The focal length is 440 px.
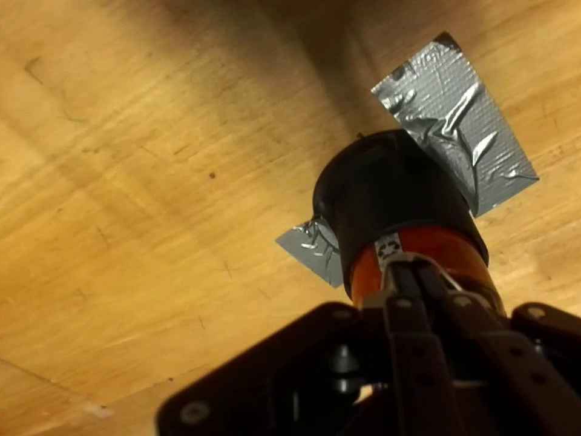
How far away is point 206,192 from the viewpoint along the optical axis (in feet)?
0.943

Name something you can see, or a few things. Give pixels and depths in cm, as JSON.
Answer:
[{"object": "jar", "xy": [446, 241], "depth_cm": 20.8}]

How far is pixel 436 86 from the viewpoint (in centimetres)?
24.1

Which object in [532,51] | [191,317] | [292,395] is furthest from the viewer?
[191,317]

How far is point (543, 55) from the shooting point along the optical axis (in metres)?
0.231

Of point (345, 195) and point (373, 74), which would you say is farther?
point (345, 195)

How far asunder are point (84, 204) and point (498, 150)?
26.3 centimetres

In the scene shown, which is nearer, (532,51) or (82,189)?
(532,51)

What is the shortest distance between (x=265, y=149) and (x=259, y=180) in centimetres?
2.3

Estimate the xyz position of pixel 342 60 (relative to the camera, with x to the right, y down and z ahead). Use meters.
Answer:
(0.027, -0.083, 0.233)

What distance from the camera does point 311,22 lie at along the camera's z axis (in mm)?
220

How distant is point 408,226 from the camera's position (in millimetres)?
216

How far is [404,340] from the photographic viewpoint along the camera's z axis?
0.099 m

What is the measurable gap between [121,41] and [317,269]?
194mm

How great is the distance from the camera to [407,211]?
221 mm

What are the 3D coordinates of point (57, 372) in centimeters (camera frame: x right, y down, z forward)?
(-20.7, 13.8, 41.5)

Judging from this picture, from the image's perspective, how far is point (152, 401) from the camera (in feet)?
1.492

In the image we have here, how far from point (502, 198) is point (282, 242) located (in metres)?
0.155
